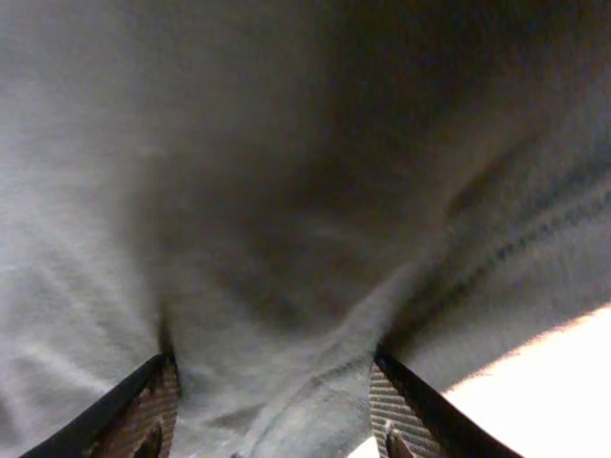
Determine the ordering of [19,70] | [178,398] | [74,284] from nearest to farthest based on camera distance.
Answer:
1. [19,70]
2. [74,284]
3. [178,398]

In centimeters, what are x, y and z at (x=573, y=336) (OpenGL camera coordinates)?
(5.9, -2.4, -9.6)

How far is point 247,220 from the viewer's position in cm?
7.6

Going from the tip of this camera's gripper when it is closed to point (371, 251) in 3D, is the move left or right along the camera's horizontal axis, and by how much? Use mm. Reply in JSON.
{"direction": "right", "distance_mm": 21}

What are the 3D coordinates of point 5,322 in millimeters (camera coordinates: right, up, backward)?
(-71, -22, -92)

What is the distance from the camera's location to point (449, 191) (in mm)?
75

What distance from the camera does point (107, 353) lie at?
0.099 m

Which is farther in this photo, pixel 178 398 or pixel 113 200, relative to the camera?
pixel 178 398

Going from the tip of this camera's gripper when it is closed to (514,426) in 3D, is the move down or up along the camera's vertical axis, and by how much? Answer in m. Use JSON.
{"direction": "down", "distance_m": 0.021}

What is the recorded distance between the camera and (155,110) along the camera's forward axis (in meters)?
0.063

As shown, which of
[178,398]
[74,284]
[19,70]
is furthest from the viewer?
[178,398]

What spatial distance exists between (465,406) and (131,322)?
0.301 feet

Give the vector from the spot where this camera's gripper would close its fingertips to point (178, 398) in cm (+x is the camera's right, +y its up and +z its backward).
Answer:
(-2.5, -1.0, -1.1)

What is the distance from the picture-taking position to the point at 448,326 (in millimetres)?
98

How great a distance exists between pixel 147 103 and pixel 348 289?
0.054 meters

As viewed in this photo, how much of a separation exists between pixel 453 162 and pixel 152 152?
51 mm

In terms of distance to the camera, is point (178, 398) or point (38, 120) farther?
point (178, 398)

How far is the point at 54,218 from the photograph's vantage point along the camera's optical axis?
75 mm

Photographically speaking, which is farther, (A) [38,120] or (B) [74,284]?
(B) [74,284]

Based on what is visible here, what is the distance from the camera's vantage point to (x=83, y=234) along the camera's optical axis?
7.7 cm

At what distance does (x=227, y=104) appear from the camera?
0.063m

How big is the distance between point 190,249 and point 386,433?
5.6 cm

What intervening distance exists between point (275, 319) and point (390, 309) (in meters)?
0.026

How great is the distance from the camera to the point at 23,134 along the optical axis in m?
0.066

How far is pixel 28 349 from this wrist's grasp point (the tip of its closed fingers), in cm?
6.2

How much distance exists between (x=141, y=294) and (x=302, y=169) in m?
0.045

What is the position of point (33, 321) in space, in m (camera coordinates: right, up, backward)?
(-0.064, -0.022, -0.092)
